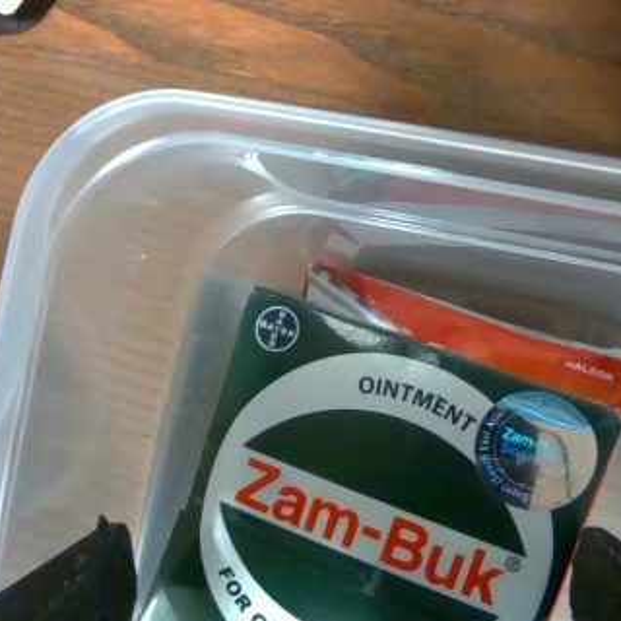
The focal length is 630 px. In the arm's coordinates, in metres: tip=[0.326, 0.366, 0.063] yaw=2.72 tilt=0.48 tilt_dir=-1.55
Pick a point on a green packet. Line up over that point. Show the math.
Green packet: at (361, 573)
Going straight down, the gripper lands at: (356, 570)
Offset right in the picture: about 0.001 m
Offset up in the picture: about -0.001 m
Picture right, in the arm's axes = (cos(yaw), sin(yaw)) = (cos(2.72), sin(2.72)) = (-0.912, 0.409)
Picture up, in the arm's axes = (-sin(yaw), cos(yaw)) = (-0.409, -0.912)
Move = offset right * picture right + offset up * picture up = 0.001 * (-0.912, 0.409) + (-0.001) * (-0.409, -0.912) = (-0.001, 0.001) m
Target = tip + move = (0.326, 0.366) + (-0.001, 0.001) = (0.325, 0.367) m
Distance to move = sqrt((-0.001)^2 + 0.001^2) = 0.001 m
Lined up to begin with (within 0.02 m)? 0.001 < 0.02, so yes
